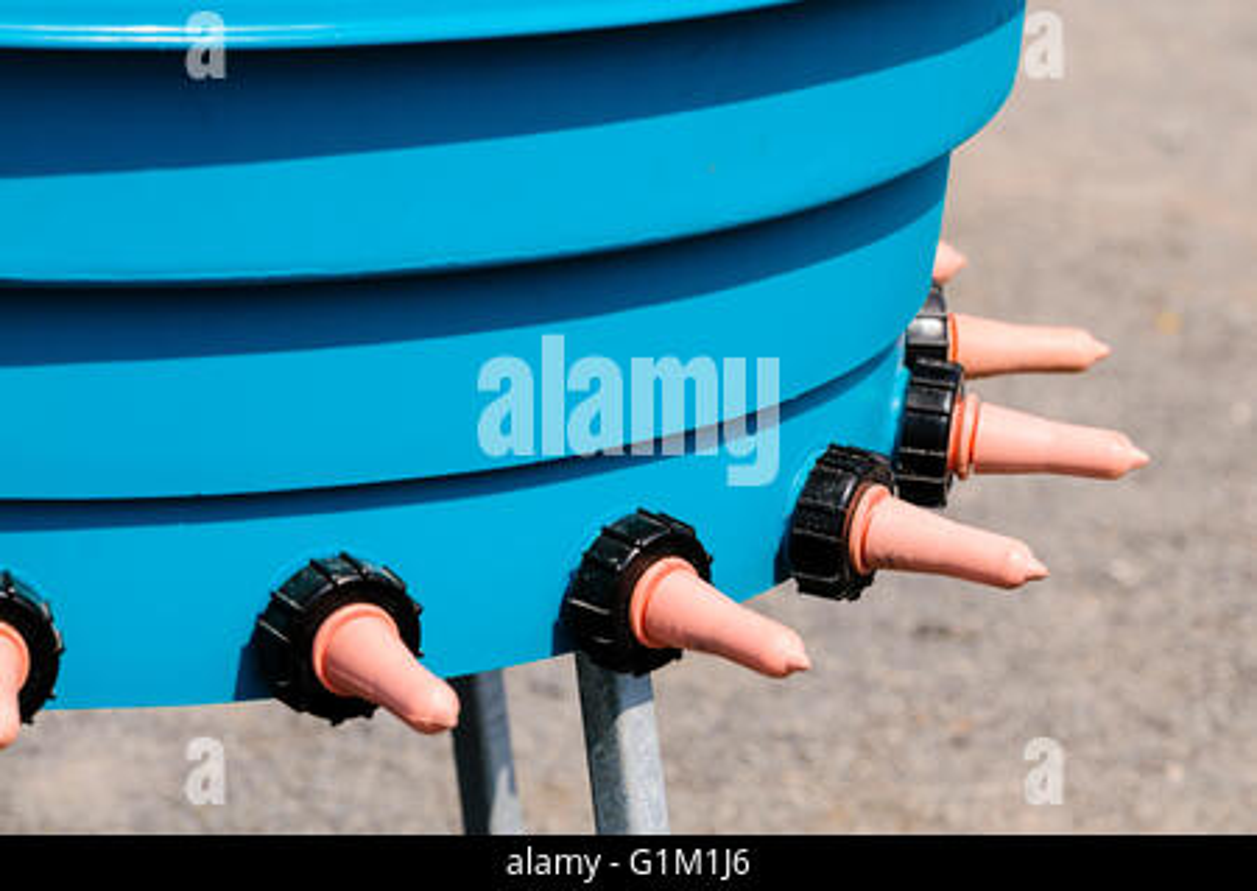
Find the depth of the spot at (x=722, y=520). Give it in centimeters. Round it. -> 106
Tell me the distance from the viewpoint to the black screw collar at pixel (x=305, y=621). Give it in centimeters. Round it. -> 98
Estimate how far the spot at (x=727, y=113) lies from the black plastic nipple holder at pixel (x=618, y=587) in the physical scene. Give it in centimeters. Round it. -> 17
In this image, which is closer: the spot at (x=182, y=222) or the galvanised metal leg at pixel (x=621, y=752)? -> spot at (x=182, y=222)
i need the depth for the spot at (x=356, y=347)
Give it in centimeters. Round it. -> 95
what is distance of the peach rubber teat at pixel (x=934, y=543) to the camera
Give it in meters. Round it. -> 1.04
